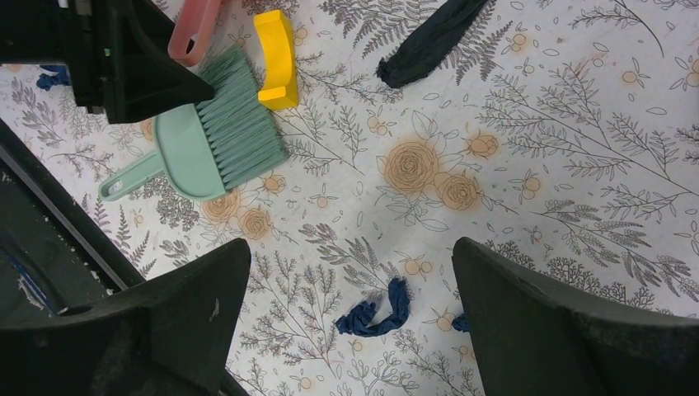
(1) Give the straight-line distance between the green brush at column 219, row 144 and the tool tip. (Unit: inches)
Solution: Close to 8.6 inches.
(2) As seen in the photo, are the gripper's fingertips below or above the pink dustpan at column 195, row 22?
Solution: In the photo, the gripper's fingertips are below the pink dustpan at column 195, row 22.
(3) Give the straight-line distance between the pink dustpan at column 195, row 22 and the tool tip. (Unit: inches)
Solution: Close to 10.3 inches.
